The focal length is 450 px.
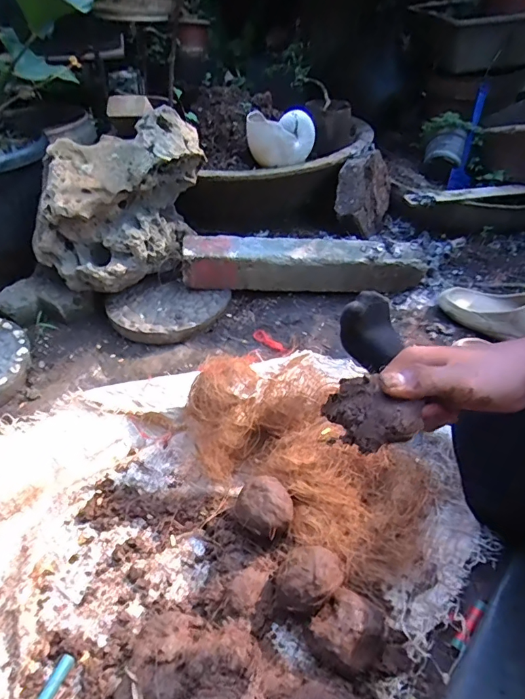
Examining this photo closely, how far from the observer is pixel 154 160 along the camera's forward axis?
30.94 inches

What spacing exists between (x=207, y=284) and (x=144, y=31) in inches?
30.23

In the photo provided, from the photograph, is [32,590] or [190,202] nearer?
[32,590]

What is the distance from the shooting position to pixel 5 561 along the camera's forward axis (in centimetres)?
56.2

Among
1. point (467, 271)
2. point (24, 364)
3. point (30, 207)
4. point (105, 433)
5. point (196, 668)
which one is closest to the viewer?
point (196, 668)

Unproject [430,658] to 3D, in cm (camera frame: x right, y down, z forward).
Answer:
(17.3, 31.9, 46.5)

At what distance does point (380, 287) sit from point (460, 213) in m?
0.309

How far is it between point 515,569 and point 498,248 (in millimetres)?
784

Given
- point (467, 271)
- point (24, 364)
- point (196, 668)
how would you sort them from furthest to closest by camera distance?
point (467, 271) > point (24, 364) > point (196, 668)

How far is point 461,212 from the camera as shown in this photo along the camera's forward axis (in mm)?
1061

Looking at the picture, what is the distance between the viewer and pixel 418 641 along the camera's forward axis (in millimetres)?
473

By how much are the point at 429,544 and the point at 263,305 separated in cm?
53.6

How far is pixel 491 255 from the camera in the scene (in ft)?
3.444

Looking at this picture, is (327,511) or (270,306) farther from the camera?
(270,306)

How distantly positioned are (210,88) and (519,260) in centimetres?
82.5

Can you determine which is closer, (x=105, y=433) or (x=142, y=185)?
(x=105, y=433)

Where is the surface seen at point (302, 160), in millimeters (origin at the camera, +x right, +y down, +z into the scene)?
(90, -430, 1021)

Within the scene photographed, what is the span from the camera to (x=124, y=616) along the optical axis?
0.518m

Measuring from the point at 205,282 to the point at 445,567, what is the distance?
632 millimetres

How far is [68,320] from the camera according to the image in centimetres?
88.9

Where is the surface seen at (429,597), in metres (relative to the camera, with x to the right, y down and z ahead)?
(0.189, 0.282, 0.510)

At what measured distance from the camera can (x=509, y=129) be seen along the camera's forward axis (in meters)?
1.035

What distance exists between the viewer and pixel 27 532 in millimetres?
592
